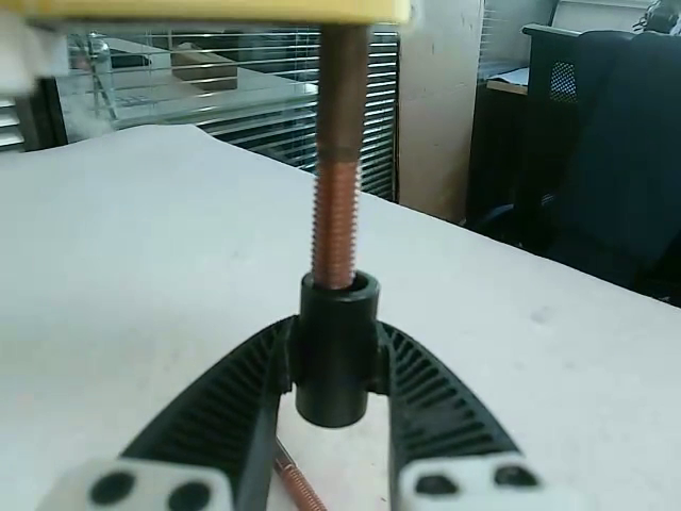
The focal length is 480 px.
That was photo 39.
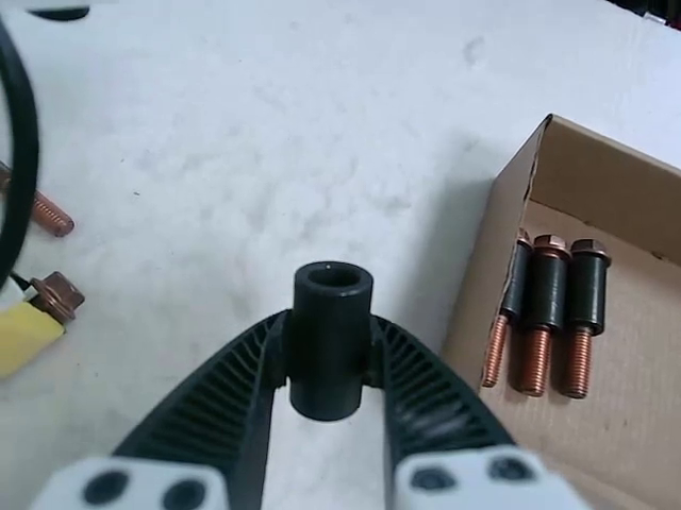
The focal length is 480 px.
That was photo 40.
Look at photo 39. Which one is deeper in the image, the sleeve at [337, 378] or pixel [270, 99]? pixel [270, 99]
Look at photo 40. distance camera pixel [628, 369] 21.8 cm
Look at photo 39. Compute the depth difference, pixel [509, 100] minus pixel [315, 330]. 161.6 cm
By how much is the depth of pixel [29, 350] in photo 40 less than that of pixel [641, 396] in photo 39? 14.9 cm
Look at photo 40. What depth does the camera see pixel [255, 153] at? 23.7 cm
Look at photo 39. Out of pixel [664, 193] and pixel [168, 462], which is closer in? pixel [168, 462]
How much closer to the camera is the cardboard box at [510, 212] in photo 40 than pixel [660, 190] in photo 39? 26.9 cm
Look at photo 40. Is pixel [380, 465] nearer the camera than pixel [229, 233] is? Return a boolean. true
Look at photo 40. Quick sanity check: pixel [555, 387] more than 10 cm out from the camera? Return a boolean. true
